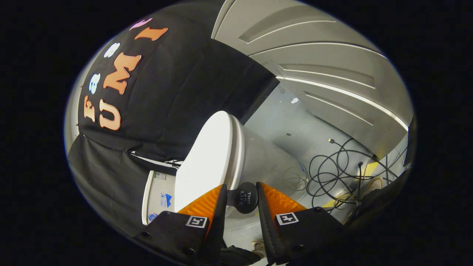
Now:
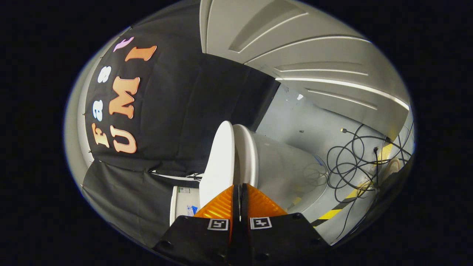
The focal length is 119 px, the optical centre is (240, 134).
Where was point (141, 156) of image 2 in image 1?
[124, 135]
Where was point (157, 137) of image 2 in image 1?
[143, 117]
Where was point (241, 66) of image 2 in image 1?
[244, 59]
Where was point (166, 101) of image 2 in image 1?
[160, 82]
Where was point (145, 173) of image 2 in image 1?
[124, 153]
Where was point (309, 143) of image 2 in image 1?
[293, 146]
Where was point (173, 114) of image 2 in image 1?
[164, 96]
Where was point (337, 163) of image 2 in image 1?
[319, 171]
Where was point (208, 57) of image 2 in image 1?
[214, 45]
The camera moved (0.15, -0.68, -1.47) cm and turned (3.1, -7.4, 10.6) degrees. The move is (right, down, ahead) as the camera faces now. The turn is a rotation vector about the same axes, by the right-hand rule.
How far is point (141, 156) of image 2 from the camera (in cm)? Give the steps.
Match in image 1: (124, 135)
Lens distortion: too large to triangulate
Depth ~ 99.8 cm
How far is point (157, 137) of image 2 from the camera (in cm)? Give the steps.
Match in image 1: (143, 117)
Lens distortion: too large to triangulate
Depth ~ 94.2 cm
